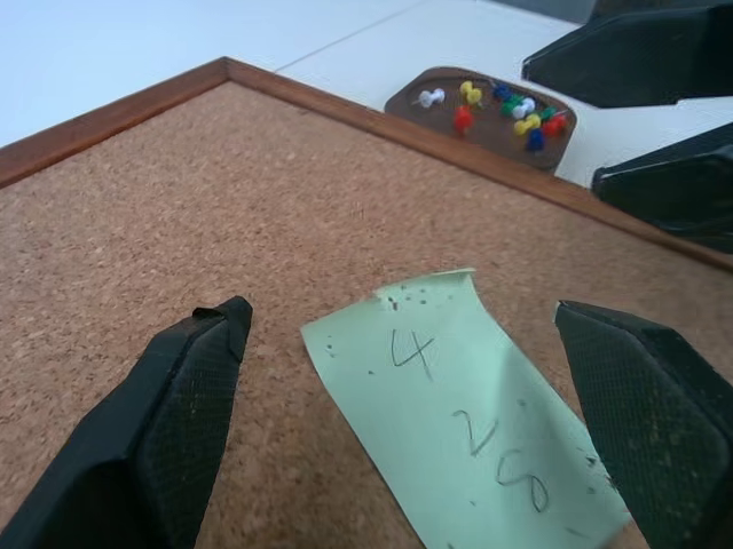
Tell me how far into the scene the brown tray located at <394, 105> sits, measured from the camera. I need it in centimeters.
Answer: About 21.9 cm
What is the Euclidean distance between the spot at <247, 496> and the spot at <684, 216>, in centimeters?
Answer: About 9.9 cm
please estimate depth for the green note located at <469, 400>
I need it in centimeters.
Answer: About 10.9 cm
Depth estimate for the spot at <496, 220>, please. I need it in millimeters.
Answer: About 163 mm
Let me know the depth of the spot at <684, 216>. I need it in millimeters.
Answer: About 83 mm
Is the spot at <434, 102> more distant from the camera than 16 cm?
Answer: Yes
